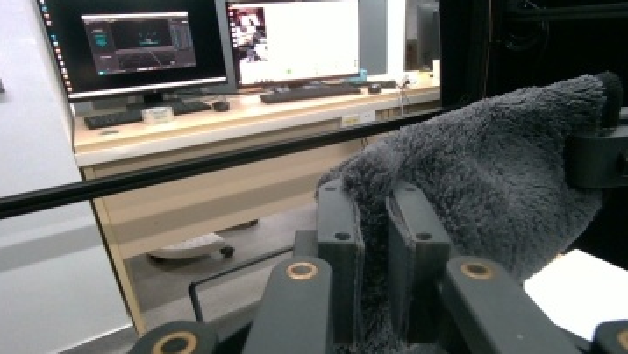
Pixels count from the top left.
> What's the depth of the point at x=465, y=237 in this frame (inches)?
5.9 inches.
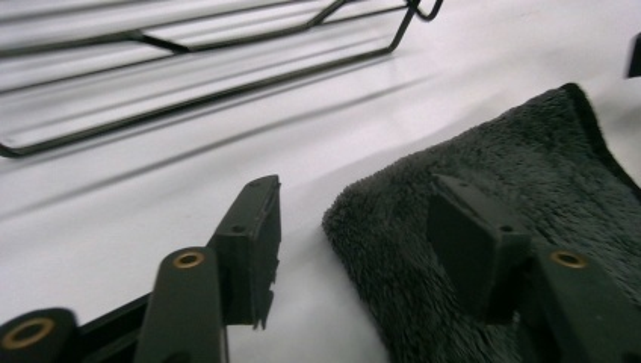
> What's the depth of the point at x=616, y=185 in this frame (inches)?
6.1 inches.
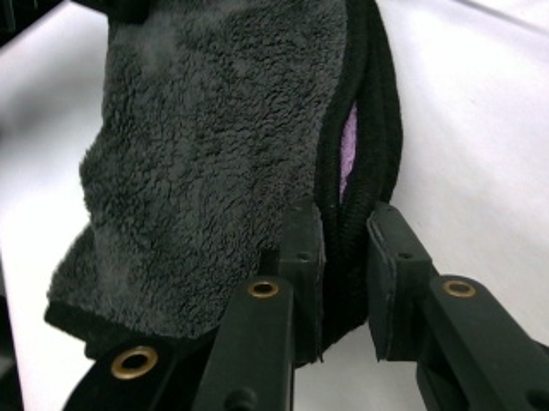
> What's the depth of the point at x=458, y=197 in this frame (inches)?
5.3 inches.
